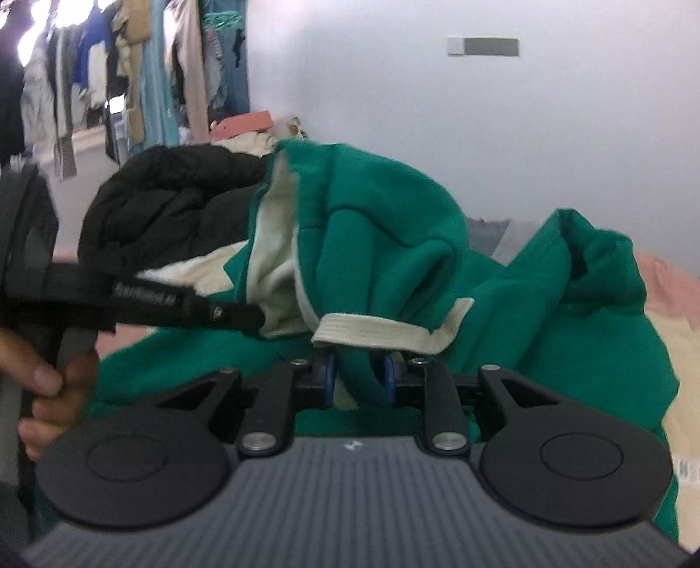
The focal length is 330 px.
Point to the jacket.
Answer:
(166,197)

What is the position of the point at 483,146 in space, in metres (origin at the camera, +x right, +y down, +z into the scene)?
(0.614, -0.661, 1.410)

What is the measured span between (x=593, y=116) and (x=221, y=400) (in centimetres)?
164.8

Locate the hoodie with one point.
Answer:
(385, 227)

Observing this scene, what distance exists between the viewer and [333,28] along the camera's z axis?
1.50 meters

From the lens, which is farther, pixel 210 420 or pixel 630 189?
pixel 630 189

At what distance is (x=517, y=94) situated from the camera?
1.20m

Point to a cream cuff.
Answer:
(385, 334)

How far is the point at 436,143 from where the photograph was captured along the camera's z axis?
1.54 meters

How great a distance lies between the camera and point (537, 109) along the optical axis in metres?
1.18

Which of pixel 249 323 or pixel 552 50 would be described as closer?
pixel 249 323

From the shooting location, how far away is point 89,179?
1341mm

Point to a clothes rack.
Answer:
[110, 66]

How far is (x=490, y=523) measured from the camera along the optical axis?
0.119 ft

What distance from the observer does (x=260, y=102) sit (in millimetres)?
1989

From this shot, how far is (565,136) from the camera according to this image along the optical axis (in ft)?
3.80

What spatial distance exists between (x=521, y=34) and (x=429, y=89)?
579 mm

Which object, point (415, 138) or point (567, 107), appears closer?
point (567, 107)

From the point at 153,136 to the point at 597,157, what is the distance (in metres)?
1.96

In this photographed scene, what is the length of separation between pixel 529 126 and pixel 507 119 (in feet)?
0.37

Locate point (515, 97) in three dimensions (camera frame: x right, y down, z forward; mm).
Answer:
(738, -863, 1215)
